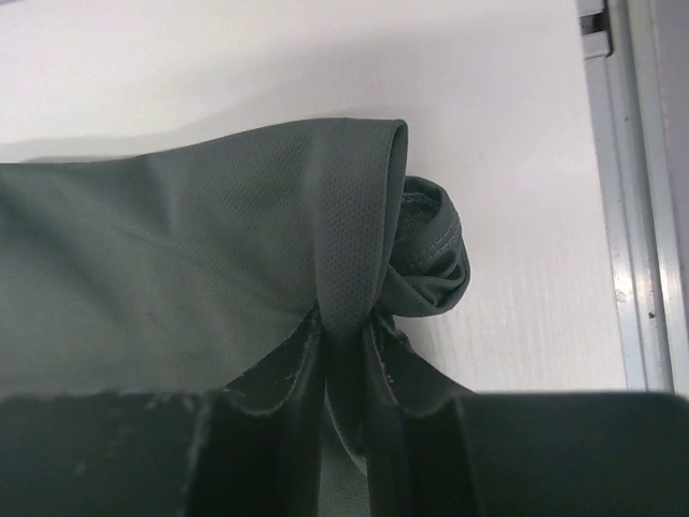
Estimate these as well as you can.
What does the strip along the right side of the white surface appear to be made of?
Silver-coloured metal

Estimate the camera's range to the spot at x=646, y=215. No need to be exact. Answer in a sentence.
The distance from the camera to the spot at x=646, y=215 is 21 cm.

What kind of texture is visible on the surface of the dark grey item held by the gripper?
It has a fine, regular pattern of small dimples.

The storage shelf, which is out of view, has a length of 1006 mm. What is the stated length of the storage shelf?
1006 mm

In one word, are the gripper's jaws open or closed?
Closed

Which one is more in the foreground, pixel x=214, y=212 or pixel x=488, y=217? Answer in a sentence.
Of pixel x=214, y=212 and pixel x=488, y=217, the shallower in depth is pixel x=214, y=212.

